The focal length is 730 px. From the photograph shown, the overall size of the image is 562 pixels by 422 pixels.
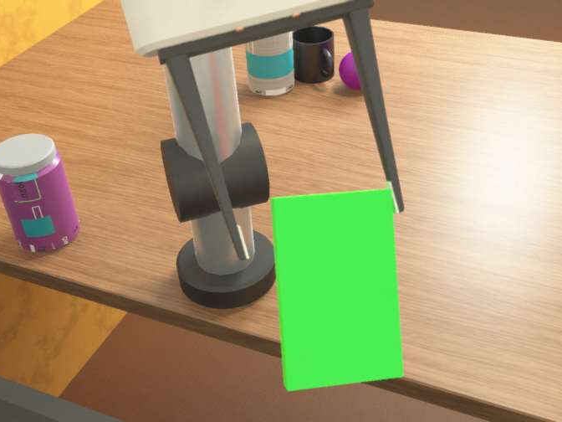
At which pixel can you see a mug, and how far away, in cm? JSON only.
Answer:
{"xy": [314, 56], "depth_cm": 126.6}

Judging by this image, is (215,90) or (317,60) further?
(317,60)

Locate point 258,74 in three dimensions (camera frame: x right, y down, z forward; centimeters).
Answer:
(-3.9, -23.2, 124.3)

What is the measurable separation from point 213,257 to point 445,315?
276 mm

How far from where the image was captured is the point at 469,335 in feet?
2.660

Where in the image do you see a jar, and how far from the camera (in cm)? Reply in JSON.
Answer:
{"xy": [35, 192], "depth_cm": 90.3}

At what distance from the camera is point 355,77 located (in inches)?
48.51

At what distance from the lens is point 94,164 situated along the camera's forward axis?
44.41 inches

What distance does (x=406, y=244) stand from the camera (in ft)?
3.083

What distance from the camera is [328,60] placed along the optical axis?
4.079 ft

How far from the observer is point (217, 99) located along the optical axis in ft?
2.409

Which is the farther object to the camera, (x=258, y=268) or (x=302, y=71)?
(x=302, y=71)

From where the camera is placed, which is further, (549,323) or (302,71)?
(302,71)

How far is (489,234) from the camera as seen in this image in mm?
946

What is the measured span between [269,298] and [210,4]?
51.8cm

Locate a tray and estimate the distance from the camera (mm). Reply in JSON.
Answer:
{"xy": [337, 288], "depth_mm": 435}

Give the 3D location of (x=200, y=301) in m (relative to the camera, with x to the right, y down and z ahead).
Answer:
(-0.096, 0.107, 0.862)

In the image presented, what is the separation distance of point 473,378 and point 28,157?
581mm

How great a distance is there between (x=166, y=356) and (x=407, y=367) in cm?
124.1

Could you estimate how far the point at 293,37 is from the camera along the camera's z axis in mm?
1295
